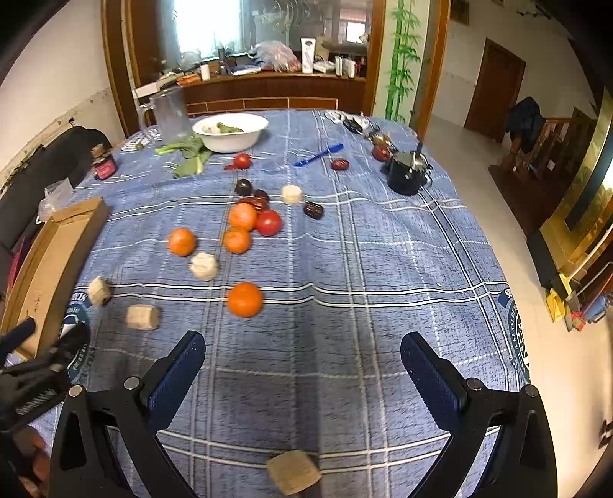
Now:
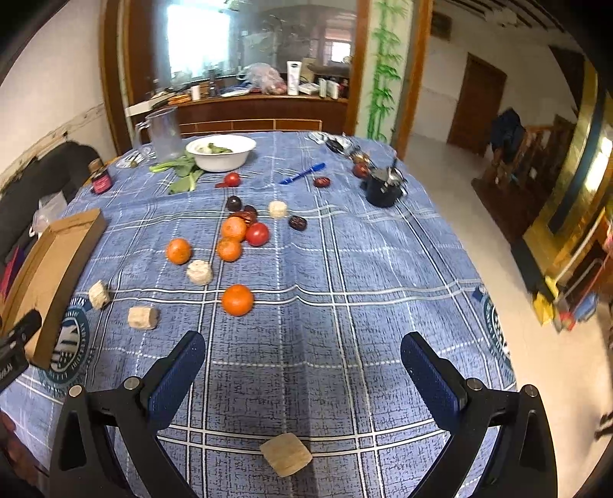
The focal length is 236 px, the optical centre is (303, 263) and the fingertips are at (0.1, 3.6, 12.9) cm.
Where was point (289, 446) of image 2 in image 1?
[296, 466]
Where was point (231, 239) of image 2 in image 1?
[240, 229]
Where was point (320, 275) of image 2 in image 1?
[337, 271]
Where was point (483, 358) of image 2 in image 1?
[505, 371]
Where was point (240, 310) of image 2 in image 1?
[248, 311]
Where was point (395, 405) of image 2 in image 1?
[411, 420]
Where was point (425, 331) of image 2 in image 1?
[449, 338]
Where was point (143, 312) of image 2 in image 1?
[143, 312]
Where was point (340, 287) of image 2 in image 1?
[359, 286]
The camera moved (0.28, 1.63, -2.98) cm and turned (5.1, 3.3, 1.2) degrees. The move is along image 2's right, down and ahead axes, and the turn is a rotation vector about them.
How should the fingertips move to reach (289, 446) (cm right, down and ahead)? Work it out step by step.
In image 1: (296, 466)
Lens distortion: too large to triangulate
Depth by eye ≈ 13.4 cm
Right of the camera ≈ -1.0 cm
Down from the camera ≈ 13.4 cm
Offset = (right, down, depth) - fingertips = (-1.0, 13.4, 13.4) - (0.1, 3.6, 12.9) = (-1.1, 9.8, 0.5) cm
Between the fingers? no
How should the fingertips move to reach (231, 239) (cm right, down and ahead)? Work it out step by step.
In image 1: (240, 229)
Lens distortion: small
With the camera's turn undone = (240, 229) rotated by (-5.1, -3.3, -1.2) degrees = (225, 251)
Disparity in y = 251 - 239 = 12 px
Pixels from centre = 251 - 263 = -12 px
Depth = (focal length * move down - pixels from centre * move ahead) / disparity = (236 * 1.63 - (-12) * (-2.98)) / 12 = (384.68 - 35.76) / 12 = 348.92 / 12 = 29.1 cm
Right of the camera ≈ -9.1 cm
Down from the camera ≈ -3.0 cm
Offset = (right, down, depth) - fingertips = (-9.1, -3.0, 29.1) - (0.1, 3.6, 12.9) = (-9.2, -6.6, 16.2) cm
Between the fingers? no
